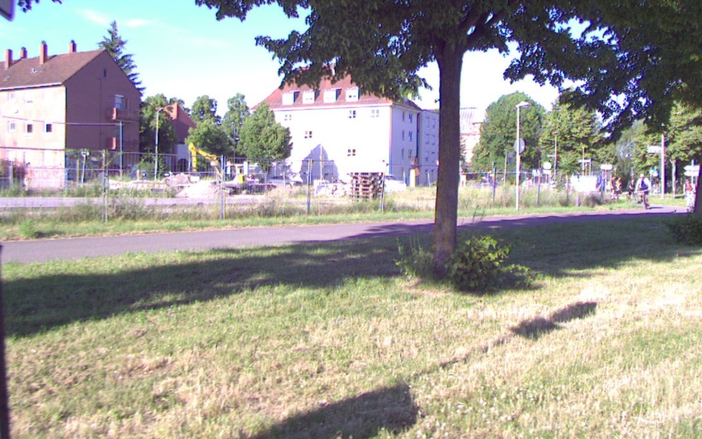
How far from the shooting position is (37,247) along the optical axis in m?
12.6

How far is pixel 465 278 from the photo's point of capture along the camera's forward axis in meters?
9.39

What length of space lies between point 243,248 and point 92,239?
3.74 meters

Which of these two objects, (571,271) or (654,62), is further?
(654,62)

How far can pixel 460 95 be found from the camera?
966cm

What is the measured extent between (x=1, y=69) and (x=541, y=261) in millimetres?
69220

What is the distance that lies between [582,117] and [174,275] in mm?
74723

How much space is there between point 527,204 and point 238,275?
74.9 ft

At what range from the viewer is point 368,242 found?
45.7ft

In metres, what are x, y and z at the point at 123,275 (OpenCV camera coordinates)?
(-3.25, 0.77, 9.39)

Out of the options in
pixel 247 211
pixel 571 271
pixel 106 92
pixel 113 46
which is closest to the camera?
pixel 571 271

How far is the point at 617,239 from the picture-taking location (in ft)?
52.0

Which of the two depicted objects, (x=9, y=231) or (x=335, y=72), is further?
(x=9, y=231)

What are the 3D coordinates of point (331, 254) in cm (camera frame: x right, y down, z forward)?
(-37, 60, 1219)

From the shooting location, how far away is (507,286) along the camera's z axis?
9.53 m

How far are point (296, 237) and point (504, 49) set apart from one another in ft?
22.5

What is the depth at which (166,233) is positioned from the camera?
50.8 feet

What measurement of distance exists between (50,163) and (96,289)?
188ft

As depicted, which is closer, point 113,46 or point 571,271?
point 571,271

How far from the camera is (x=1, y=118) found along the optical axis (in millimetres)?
62941

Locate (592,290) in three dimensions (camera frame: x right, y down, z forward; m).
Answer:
(3.18, 0.90, 9.04)

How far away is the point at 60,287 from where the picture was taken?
8.36 metres

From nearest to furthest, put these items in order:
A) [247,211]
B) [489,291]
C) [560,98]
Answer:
[489,291] < [560,98] < [247,211]
